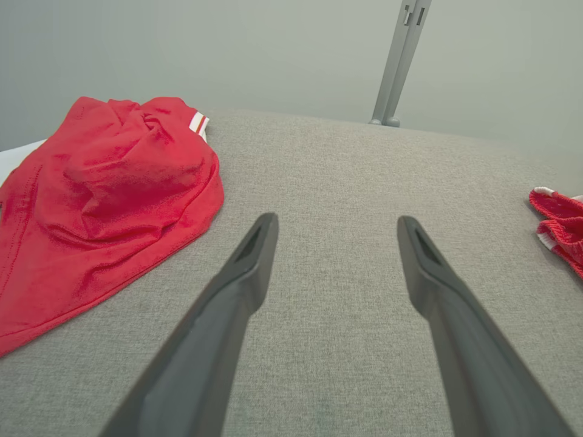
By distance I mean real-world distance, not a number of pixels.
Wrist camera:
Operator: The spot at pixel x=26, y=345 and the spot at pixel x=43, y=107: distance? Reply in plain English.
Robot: Looks like 70.0cm.
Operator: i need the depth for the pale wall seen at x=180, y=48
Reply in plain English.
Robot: 60.7cm or so.
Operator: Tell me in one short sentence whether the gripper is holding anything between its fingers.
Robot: No, there is nothing between the gripper's fingers.
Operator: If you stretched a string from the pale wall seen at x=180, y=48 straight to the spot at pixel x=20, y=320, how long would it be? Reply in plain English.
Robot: Straight line: 58.4cm.
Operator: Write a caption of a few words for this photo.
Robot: Open gripper between two red cloths
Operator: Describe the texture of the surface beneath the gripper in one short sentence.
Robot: It is grey with a fine, speckled, woven-looking texture.
